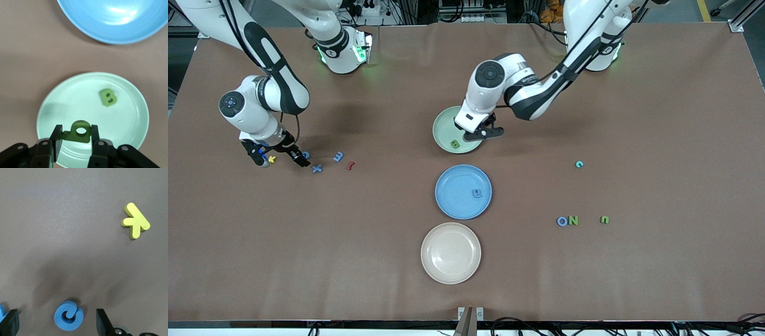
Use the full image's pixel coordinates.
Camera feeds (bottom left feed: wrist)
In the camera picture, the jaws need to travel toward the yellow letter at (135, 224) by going up.
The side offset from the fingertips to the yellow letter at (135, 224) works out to 3 inches to the right.
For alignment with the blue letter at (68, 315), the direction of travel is right.
